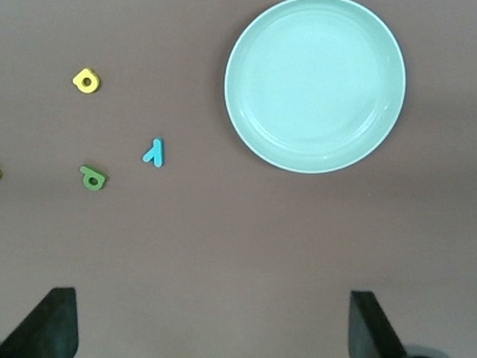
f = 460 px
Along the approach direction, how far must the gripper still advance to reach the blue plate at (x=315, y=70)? Around 14.7 in to go.
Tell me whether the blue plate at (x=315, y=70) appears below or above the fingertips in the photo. The blue plate at (x=315, y=70) appears above the fingertips in the photo.
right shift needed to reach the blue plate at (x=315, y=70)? Yes
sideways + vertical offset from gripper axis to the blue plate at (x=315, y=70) The gripper should go 3.5 in right and 3.5 in up.
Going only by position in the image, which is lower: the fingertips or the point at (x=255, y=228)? In the image, the fingertips appear lower than the point at (x=255, y=228).
